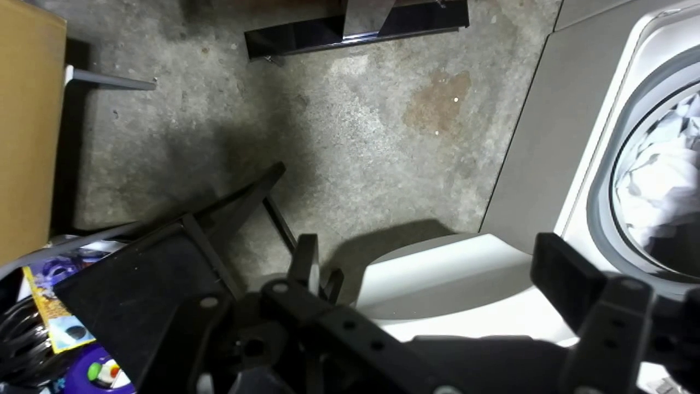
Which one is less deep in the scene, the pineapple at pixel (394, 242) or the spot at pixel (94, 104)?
Not visible.
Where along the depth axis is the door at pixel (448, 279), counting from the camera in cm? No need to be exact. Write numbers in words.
Seventy-two centimetres.
